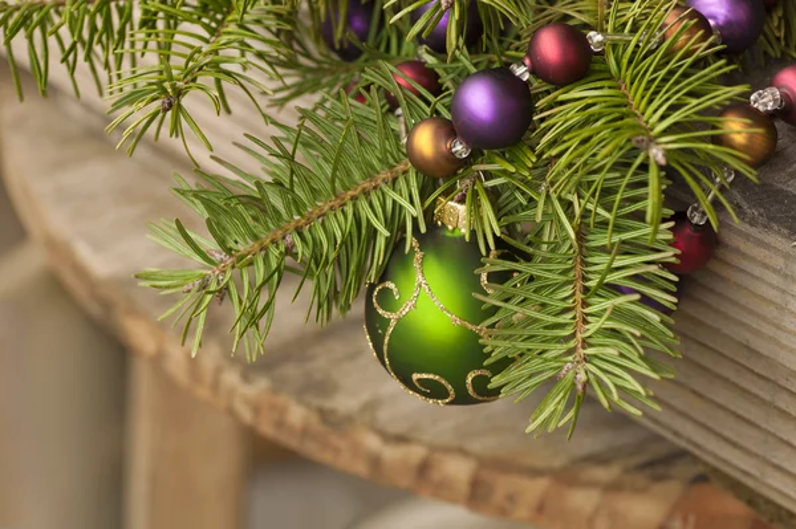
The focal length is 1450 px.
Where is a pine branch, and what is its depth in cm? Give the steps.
Location: (296, 220)
Edges: (166, 313), (421, 106)
Apparent size = √((421 − 166)² + (313 − 106)²) = 328 px
Real size ≈ 12.0 cm
Depth = focal length × real size / apparent size = 1450 × 12.0 / 328 = 53.0 cm
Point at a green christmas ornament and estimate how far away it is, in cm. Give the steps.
Location: (433, 320)
Edges: (419, 235), (446, 403)
Apparent size = √((446 − 419)² + (403 − 235)²) = 170 px
Real size ≈ 6.5 cm
Depth = focal length × real size / apparent size = 1450 × 6.5 / 170 = 55.4 cm
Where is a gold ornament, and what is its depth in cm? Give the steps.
Location: (747, 133)
Edges: (723, 110), (770, 155)
Apparent size = √((770 − 723)² + (155 − 110)²) = 65 px
Real size ≈ 2.3 cm
Depth = focal length × real size / apparent size = 1450 × 2.3 / 65 = 51.3 cm
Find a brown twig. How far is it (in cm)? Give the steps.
Location: (311, 216)
Edges: (210, 272), (409, 163)
Apparent size = √((409 − 210)² + (272 − 163)²) = 227 px
Real size ≈ 8.3 cm
Depth = focal length × real size / apparent size = 1450 × 8.3 / 227 = 53.0 cm
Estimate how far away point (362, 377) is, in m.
0.692
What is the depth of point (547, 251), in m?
0.522
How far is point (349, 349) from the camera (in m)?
0.710
